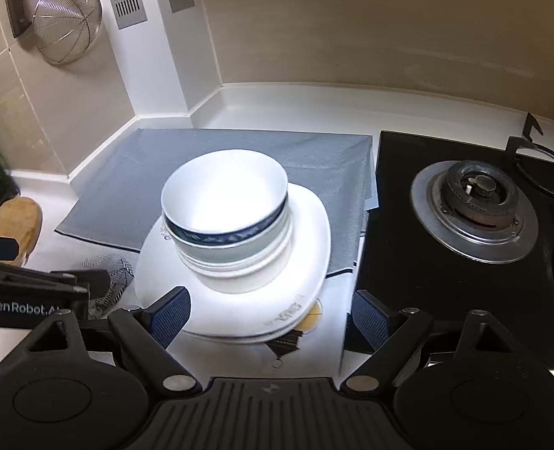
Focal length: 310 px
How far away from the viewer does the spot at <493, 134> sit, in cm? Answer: Roughly 50.5 cm.
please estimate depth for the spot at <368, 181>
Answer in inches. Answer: Roughly 16.9 in.
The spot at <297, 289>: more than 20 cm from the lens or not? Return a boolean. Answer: True
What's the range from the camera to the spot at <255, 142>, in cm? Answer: Roughly 55.0 cm.
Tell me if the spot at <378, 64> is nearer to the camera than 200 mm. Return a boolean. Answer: False
